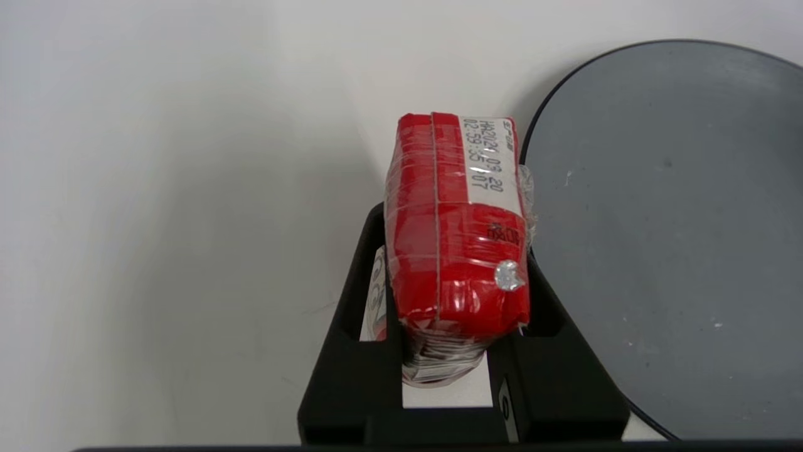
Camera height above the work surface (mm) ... 185
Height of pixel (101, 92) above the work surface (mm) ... 0
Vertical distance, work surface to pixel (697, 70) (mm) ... 16
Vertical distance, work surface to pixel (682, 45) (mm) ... 22
